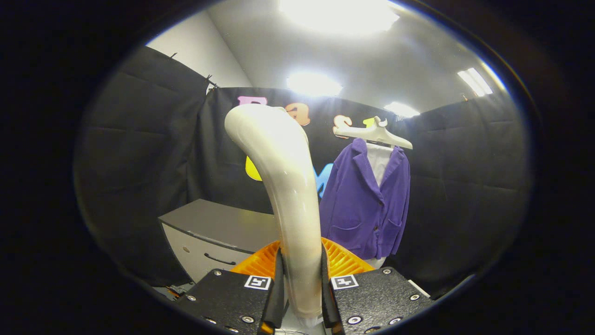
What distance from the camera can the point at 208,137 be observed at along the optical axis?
28.76 inches

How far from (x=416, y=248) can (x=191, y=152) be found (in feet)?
4.454

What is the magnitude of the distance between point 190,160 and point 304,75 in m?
1.167

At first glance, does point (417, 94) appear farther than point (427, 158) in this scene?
Yes

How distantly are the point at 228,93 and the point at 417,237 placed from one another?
4.492 ft

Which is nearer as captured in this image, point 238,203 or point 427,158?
point 427,158

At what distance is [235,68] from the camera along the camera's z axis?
2.885 ft

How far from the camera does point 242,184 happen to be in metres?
0.766

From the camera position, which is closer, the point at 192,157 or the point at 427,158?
the point at 427,158

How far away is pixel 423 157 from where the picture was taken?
547 mm

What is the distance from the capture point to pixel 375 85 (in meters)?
1.015

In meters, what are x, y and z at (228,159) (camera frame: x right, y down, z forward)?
(-0.401, -0.089, 0.761)

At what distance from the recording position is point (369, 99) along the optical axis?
3.944 feet

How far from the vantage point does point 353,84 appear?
106.7cm

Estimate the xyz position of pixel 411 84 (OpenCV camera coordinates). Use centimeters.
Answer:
(89.3, -82.9, 77.9)

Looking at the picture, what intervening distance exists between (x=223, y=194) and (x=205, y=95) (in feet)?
2.458

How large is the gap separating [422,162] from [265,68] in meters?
1.389

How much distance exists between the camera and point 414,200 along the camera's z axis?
0.568 metres

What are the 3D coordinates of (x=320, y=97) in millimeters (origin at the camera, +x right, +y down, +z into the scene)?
(102, -470, 724)

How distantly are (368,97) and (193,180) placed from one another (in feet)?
5.308

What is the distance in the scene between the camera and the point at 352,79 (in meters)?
1.026
